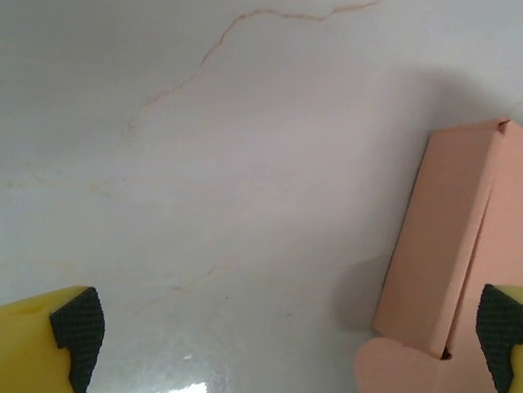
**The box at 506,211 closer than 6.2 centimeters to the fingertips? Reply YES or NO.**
NO.

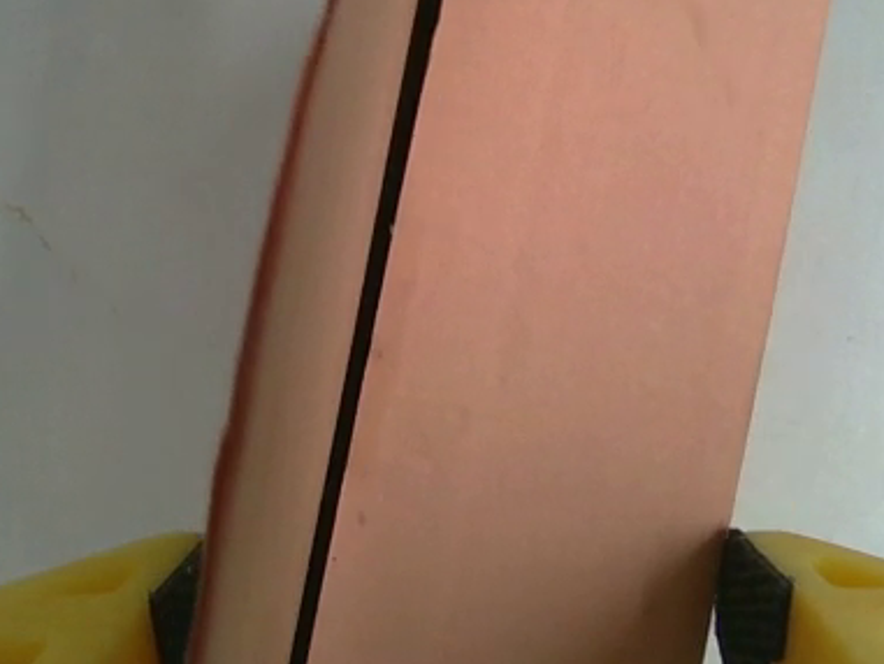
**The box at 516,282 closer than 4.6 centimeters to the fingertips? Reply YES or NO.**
YES.

